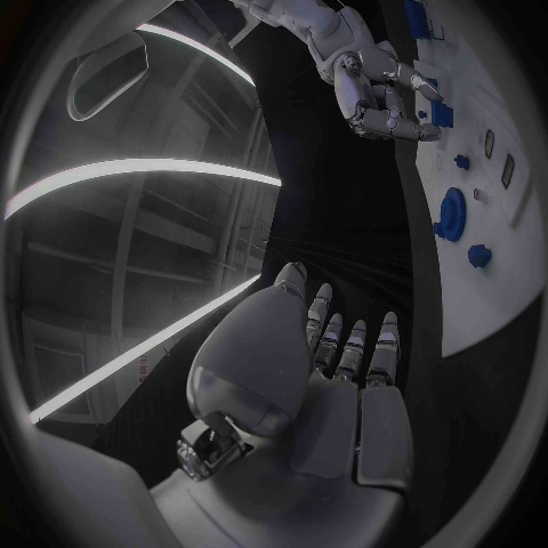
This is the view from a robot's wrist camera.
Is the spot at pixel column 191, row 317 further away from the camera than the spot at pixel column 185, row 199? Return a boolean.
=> False
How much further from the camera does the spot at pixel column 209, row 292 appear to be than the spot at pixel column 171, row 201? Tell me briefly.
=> 0.57 metres farther.
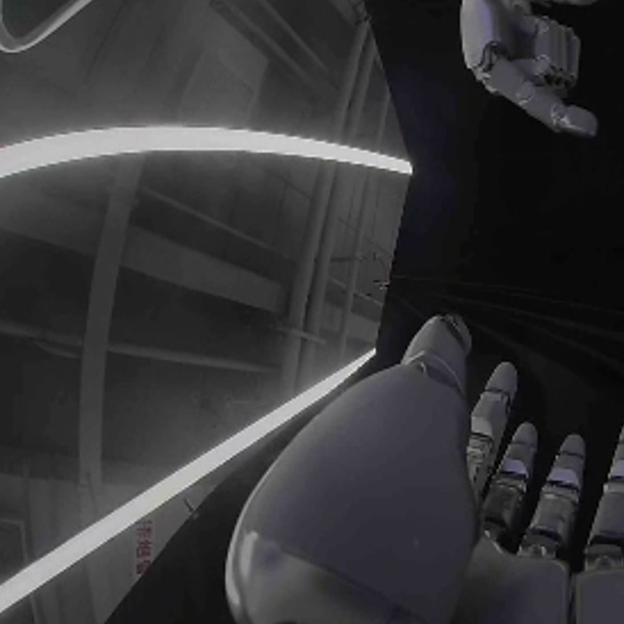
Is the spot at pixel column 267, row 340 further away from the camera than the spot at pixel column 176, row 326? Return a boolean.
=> True
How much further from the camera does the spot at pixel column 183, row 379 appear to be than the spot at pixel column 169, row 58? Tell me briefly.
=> 0.53 metres farther.
